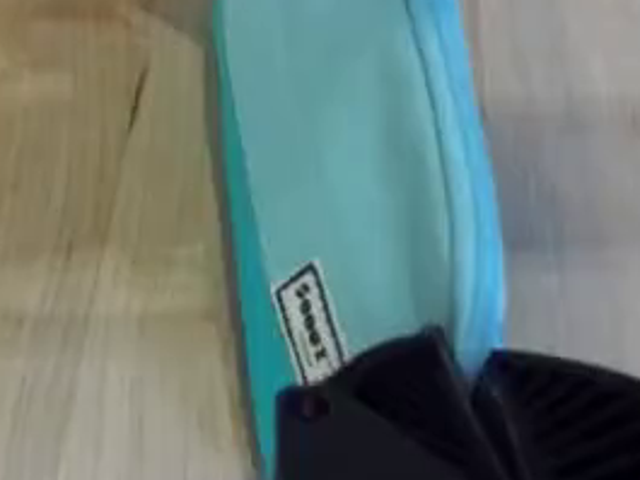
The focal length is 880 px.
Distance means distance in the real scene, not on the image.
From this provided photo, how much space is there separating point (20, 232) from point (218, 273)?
0.07 m

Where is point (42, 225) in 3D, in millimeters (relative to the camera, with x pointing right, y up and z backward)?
(-94, 5, -291)

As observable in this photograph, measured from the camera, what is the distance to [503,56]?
1.227 ft

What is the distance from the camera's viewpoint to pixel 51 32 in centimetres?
33.5

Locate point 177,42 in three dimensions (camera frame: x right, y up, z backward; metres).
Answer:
(-0.056, 0.077, -0.345)

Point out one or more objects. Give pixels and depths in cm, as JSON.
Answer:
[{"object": "bag", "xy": [356, 150], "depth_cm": 21.9}]

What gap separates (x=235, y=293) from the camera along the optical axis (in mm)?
293

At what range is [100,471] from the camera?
25.2 cm

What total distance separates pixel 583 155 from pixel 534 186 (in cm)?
2.8

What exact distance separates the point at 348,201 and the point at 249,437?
0.291ft

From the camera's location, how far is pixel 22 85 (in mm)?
320

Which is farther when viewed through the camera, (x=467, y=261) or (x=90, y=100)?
(x=90, y=100)

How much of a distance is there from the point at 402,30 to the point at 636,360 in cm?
15.9

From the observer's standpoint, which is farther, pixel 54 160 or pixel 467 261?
pixel 54 160

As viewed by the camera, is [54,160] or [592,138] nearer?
[54,160]

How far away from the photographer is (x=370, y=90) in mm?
218

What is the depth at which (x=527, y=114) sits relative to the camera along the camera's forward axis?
1.178 feet

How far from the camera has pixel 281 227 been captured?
0.23 meters
